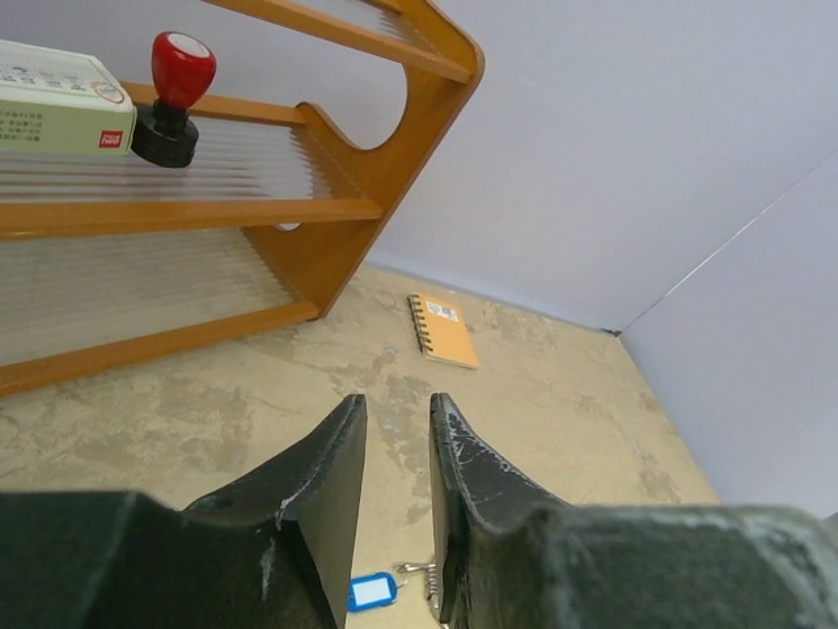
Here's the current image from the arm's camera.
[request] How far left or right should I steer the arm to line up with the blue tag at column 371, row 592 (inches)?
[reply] 1.3 left
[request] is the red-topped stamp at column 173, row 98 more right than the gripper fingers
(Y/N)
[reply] N
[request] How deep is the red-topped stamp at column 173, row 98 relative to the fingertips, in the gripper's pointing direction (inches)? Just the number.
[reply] 9.2
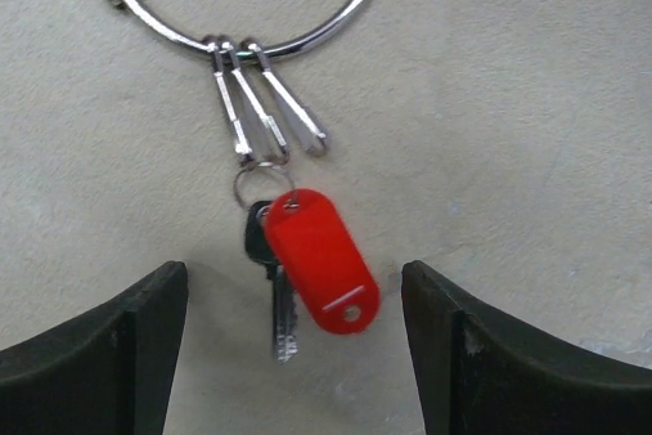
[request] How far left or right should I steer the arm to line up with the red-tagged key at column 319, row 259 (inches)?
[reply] 0.3 right
